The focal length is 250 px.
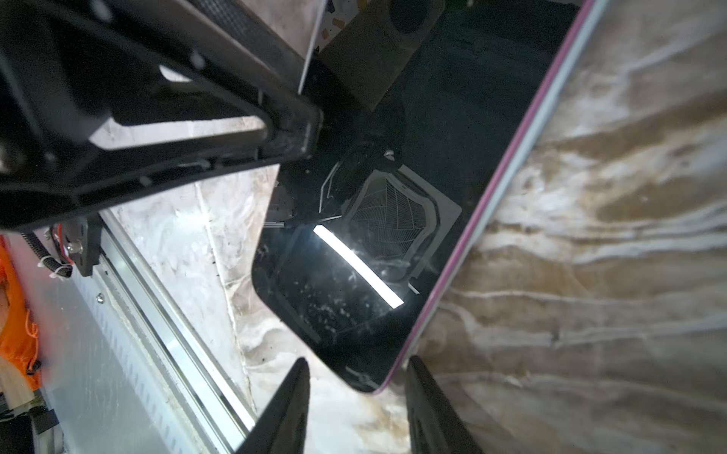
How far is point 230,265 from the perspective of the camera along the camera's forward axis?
0.147 meters

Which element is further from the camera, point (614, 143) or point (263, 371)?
point (263, 371)

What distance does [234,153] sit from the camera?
74 millimetres

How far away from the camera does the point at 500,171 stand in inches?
2.68

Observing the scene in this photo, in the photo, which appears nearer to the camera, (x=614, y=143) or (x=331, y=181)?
(x=614, y=143)

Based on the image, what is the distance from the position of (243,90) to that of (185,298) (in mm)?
166

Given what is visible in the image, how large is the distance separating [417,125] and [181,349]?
221mm

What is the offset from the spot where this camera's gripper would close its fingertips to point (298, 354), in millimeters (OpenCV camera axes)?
(-30, 11, 34)

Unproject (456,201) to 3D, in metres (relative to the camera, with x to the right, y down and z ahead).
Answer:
(0.028, -0.006, 0.073)

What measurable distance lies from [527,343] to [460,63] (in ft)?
0.260

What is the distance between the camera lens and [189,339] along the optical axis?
18.2cm

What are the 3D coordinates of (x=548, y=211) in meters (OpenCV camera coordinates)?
(0.053, -0.003, 0.071)

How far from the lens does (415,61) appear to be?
7.5 centimetres

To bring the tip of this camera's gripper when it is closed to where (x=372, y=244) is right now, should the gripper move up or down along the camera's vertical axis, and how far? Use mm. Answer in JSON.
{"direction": "up", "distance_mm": 44}

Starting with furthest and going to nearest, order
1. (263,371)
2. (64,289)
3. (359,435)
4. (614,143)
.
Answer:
(64,289) > (263,371) > (359,435) > (614,143)

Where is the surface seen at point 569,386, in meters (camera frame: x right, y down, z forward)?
(0.061, 0.044, 0.074)

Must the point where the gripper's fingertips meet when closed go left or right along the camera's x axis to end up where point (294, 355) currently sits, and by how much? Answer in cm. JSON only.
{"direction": "left", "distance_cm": 3.2}

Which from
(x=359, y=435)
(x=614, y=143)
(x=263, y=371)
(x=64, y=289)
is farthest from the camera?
(x=64, y=289)

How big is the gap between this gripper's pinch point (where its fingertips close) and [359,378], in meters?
0.003

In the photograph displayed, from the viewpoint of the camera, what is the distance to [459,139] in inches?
2.80

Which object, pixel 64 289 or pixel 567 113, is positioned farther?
pixel 64 289

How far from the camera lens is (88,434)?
35.1 cm

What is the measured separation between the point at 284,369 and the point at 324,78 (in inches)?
5.20

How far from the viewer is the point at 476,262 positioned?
8.2cm

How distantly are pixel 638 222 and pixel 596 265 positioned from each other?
1.3 centimetres

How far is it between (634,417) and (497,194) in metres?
0.066

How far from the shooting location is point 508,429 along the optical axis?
0.084 m
